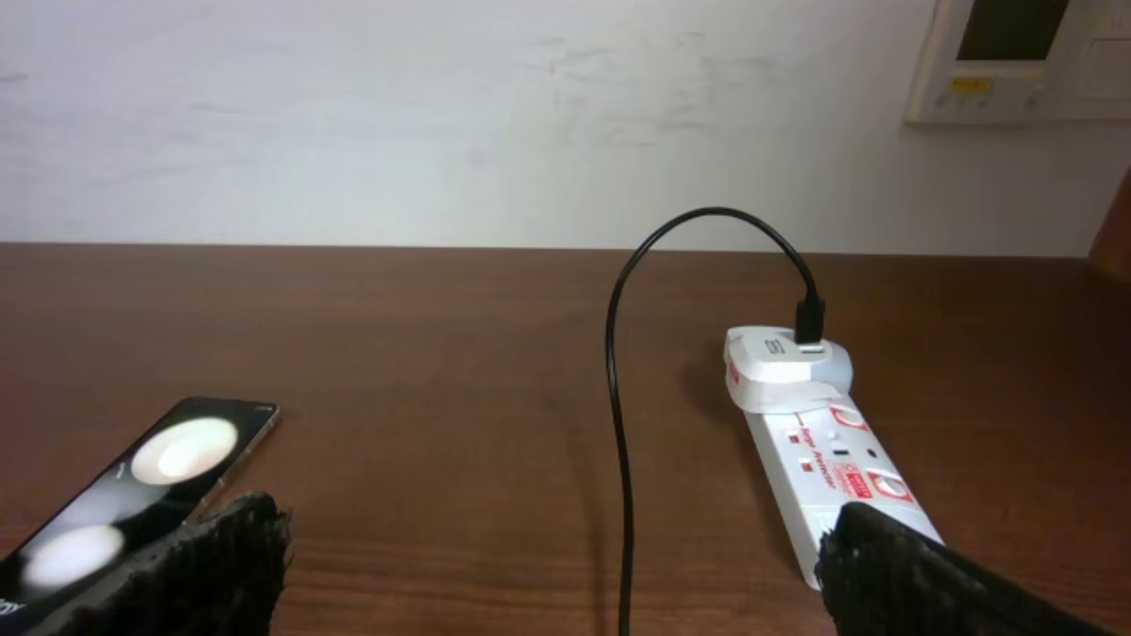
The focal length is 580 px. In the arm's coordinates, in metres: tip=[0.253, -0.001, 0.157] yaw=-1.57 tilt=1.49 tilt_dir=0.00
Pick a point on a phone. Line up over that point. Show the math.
Phone: pixel (147, 495)
Going straight down, the gripper lands: below the picture
Error right in the picture ≈ -0.229 m
Error up in the picture ≈ 0.157 m
Picture right, in the arm's axes = (cos(yaw), sin(yaw)) = (cos(-1.57), sin(-1.57)) = (0.001, -1.000)
Picture up, in the arm's axes = (-sin(yaw), cos(yaw)) = (1.000, 0.001)
Move = error right × picture right + error up × picture up = -0.229 × (0.001, -1.000) + 0.157 × (1.000, 0.001) = (0.157, 0.229) m
Target = tip + move = (0.253, -0.001) + (0.157, 0.229) = (0.410, 0.228) m
Distance to move = √(0.157² + 0.229²) = 0.278 m
Lined up before the move (within 0.02 m)? 0.278 ≥ 0.02, so no
